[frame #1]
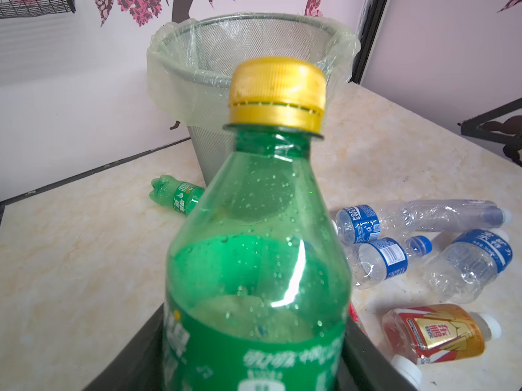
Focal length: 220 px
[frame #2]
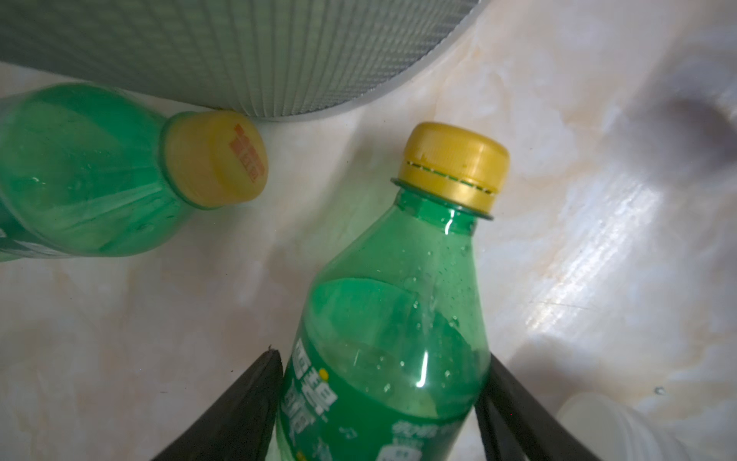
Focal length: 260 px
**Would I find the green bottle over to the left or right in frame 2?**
left

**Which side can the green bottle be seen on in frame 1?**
left

